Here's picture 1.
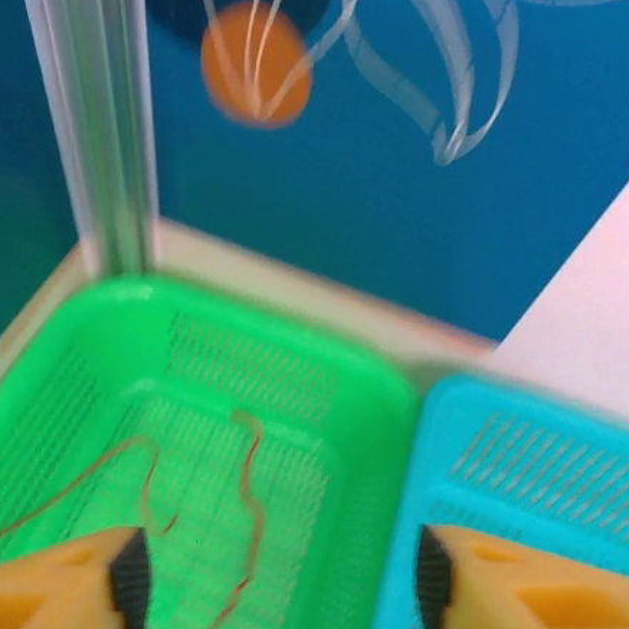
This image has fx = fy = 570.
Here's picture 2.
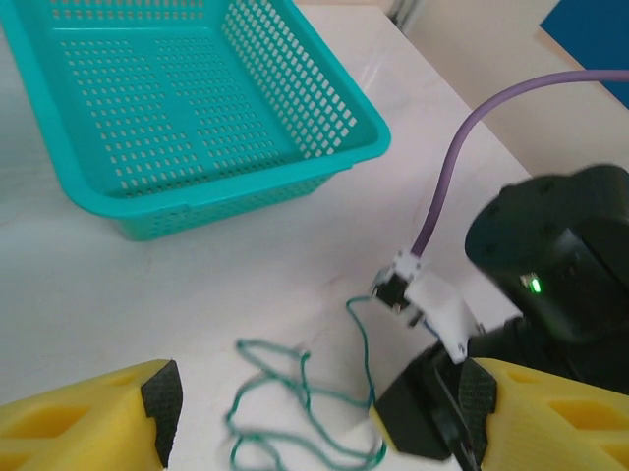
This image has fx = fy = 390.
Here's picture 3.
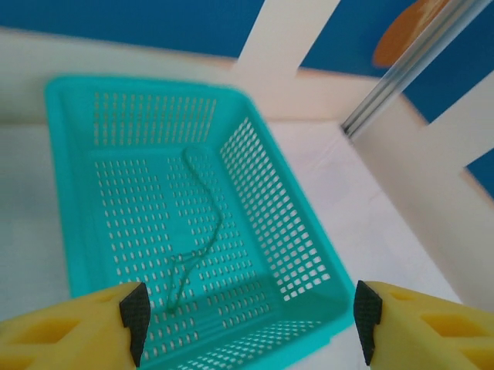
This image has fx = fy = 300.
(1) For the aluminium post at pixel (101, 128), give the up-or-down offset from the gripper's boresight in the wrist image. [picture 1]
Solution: Up by 4.3 centimetres
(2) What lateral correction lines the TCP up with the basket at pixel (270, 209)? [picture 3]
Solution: Right by 2.7 centimetres
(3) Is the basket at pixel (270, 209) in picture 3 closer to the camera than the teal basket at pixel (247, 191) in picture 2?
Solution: No
